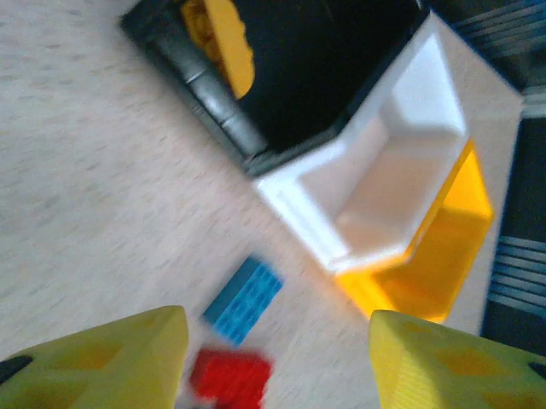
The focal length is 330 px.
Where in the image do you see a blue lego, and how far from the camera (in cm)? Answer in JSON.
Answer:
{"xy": [243, 298], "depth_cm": 25.2}

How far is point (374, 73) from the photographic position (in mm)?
220

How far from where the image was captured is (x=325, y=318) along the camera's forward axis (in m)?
0.340

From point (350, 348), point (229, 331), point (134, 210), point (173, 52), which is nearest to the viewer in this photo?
point (173, 52)

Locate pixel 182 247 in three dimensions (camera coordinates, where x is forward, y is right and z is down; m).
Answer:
(0.237, -0.065, 0.031)

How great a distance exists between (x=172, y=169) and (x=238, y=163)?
0.045m

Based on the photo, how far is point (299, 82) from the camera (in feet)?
0.907

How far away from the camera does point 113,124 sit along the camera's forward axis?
0.200m

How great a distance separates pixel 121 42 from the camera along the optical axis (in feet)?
0.646

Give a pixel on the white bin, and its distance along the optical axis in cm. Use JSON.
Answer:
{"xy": [401, 179], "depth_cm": 31.4}

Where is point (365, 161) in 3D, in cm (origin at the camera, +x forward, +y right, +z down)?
(34.1, 9.5, -4.4)

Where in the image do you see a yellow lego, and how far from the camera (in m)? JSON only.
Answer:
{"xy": [220, 38], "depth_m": 0.199}

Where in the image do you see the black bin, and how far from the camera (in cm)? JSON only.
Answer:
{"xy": [299, 77], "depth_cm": 27.5}

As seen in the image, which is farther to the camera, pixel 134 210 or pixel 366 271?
pixel 366 271

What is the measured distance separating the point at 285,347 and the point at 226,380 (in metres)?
0.078

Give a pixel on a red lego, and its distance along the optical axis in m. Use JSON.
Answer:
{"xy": [229, 375], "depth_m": 0.250}

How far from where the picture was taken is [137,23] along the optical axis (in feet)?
0.559

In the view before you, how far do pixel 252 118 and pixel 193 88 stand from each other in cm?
4.0

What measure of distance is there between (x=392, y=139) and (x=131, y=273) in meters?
0.283

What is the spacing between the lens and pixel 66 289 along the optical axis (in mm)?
197

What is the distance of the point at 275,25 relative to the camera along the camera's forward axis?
0.256 meters

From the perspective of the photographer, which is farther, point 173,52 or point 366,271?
point 366,271
